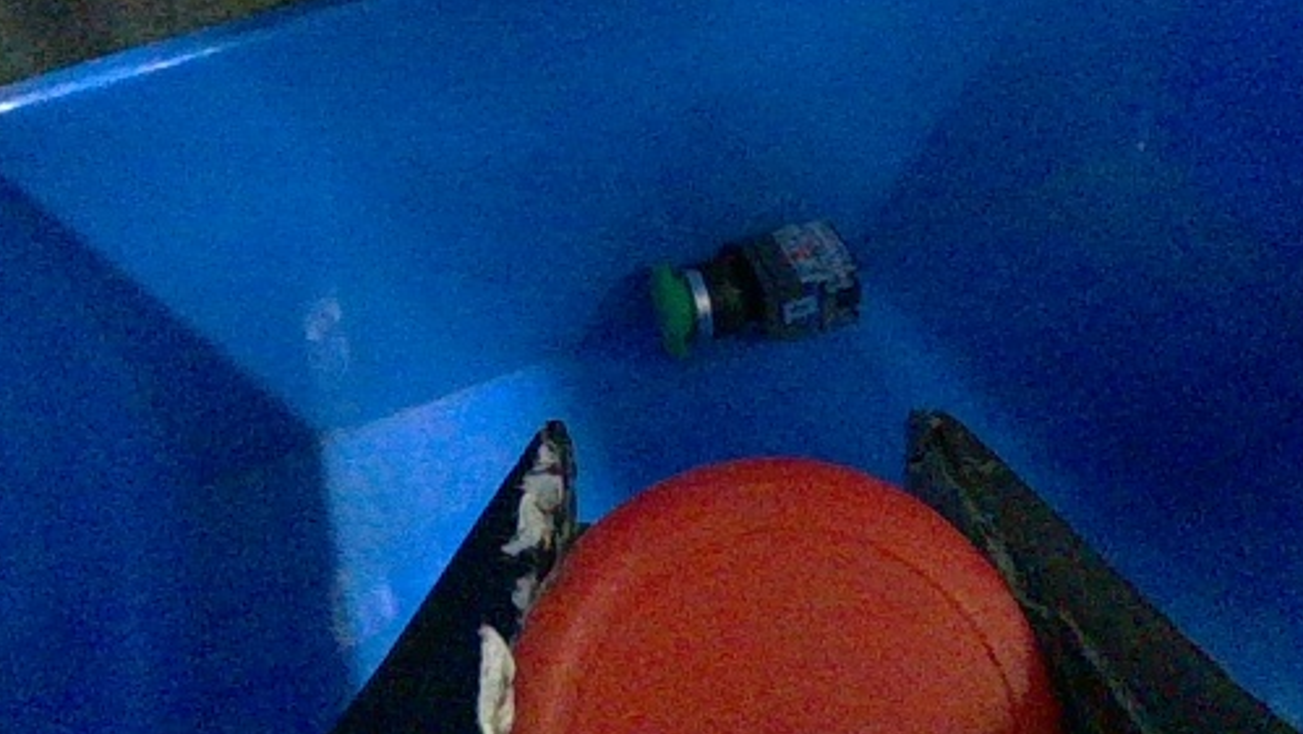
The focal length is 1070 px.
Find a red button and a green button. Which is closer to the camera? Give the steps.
Red button: pixel (784, 654), depth ≈ 6.9 cm
Green button: pixel (753, 291), depth ≈ 38.8 cm
Compare the depths: 6.9 < 38.8
Answer: red button
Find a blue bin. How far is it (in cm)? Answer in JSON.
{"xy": [186, 220], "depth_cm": 32.3}
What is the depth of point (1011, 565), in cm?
7.6
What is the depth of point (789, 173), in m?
0.400
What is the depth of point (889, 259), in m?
0.428
